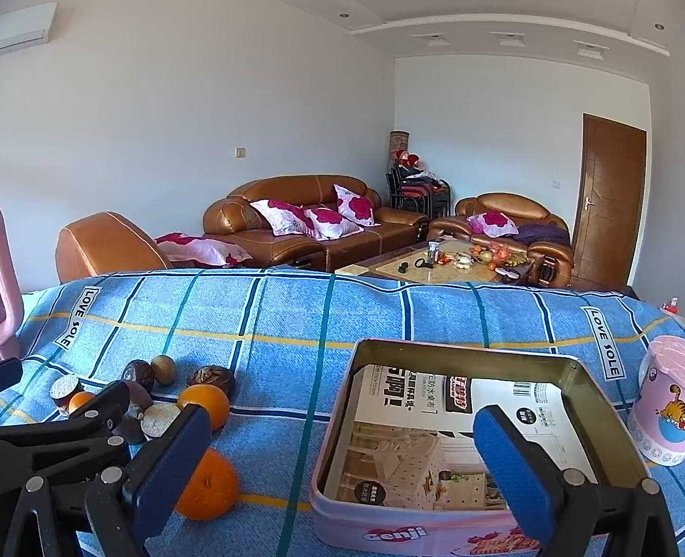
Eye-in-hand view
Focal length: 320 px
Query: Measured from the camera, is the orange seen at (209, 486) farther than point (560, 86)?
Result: no
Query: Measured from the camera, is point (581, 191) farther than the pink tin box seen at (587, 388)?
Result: yes
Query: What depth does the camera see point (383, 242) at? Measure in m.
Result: 2.751 m
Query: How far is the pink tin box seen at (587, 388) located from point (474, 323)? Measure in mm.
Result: 131 mm
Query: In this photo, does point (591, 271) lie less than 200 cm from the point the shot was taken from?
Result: no
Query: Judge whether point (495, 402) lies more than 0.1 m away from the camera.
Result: yes
